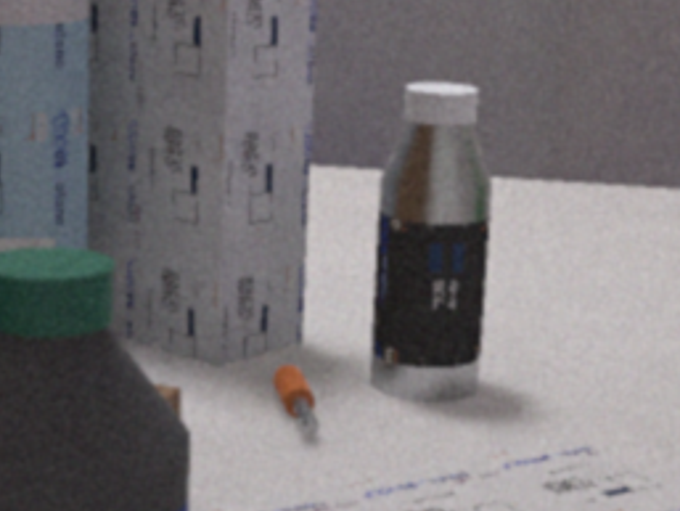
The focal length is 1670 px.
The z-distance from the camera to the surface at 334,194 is 1.129 meters.
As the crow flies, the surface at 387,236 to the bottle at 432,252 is 0.022 meters.
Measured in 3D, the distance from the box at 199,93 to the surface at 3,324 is 0.374 meters.
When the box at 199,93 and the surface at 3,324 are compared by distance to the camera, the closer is the surface at 3,324.
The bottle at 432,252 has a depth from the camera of 0.698 meters.
